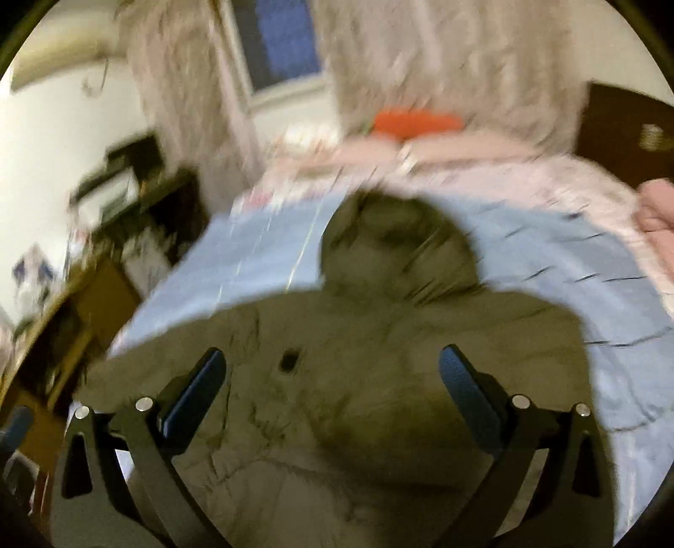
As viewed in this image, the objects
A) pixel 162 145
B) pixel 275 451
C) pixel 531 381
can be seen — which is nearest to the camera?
pixel 531 381

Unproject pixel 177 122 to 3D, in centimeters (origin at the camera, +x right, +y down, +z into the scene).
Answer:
(-112.1, -109.0, 137.9)

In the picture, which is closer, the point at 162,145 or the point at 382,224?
the point at 382,224

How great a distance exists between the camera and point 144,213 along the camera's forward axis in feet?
4.520

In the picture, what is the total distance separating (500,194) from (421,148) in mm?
475

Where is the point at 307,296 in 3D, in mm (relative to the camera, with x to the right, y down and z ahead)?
(-46, 38, 459)

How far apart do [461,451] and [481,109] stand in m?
1.602

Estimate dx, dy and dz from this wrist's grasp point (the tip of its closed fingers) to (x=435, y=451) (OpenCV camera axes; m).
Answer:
(0.101, 0.141, 0.072)

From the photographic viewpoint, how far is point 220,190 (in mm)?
1639

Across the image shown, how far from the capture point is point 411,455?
20.6 cm

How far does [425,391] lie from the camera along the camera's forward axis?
0.262 m

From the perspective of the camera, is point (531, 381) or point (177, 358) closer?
point (531, 381)

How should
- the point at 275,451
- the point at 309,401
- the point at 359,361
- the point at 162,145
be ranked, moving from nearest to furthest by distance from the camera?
the point at 275,451 < the point at 309,401 < the point at 359,361 < the point at 162,145

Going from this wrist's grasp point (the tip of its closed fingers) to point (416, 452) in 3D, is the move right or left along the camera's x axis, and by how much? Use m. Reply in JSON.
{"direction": "right", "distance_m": 0.083}

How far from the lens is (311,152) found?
44.25 inches

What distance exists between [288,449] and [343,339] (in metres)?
0.178

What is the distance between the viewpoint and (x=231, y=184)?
1.581m

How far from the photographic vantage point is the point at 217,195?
168.1 cm

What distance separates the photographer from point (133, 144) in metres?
1.295

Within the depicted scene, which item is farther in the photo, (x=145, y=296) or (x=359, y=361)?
(x=145, y=296)

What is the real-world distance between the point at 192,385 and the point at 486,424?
0.105 m

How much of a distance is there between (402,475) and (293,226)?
67.4cm

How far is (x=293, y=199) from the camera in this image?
3.080 ft

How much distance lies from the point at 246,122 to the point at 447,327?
166.3cm

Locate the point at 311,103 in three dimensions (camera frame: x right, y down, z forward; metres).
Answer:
(-0.129, -1.030, 1.312)

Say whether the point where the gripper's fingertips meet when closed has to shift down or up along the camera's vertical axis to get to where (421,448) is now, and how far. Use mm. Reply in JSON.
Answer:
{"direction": "down", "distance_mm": 139}

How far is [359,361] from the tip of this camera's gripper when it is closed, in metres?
0.232
